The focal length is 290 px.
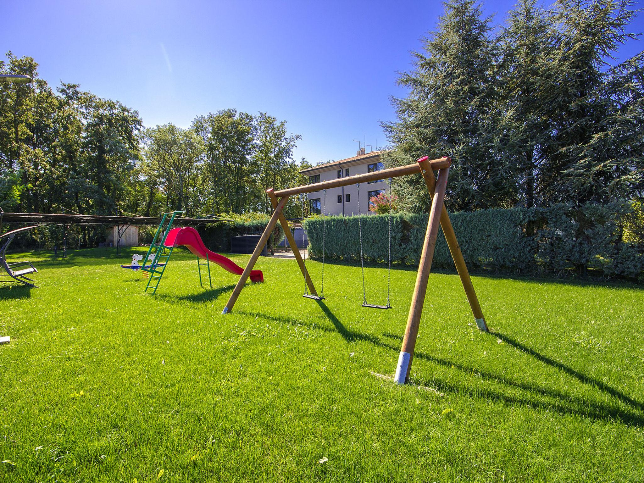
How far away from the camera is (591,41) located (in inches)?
388

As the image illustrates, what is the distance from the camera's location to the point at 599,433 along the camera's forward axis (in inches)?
83.3

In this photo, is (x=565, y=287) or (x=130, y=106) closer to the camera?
(x=565, y=287)

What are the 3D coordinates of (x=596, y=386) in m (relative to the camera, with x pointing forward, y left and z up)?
(2.75, -2.64, -1.40)

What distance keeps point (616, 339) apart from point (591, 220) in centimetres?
680

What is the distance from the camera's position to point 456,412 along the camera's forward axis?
2.36 m

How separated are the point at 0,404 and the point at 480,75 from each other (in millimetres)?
15580

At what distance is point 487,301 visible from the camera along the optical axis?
6234mm

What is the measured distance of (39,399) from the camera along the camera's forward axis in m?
2.46

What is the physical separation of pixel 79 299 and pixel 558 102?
623 inches

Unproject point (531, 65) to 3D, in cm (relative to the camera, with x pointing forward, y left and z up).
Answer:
(1073, -786, 660)

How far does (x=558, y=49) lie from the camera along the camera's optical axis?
1059 centimetres

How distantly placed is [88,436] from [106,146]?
31.2 m

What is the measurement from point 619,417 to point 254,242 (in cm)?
2002

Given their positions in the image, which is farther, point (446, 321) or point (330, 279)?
point (330, 279)

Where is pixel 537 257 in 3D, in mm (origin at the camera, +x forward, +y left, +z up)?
(9664, -7290, -537)

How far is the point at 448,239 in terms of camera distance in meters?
3.96

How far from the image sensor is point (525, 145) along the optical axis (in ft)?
35.3

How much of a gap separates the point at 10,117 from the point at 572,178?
36.7 meters

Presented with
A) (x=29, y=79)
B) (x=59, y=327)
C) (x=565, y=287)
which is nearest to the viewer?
(x=59, y=327)

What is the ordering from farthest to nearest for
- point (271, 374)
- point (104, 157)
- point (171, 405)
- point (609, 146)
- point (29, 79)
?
point (104, 157) > point (609, 146) > point (29, 79) > point (271, 374) > point (171, 405)

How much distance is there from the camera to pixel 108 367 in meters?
3.06

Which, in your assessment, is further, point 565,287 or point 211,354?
point 565,287
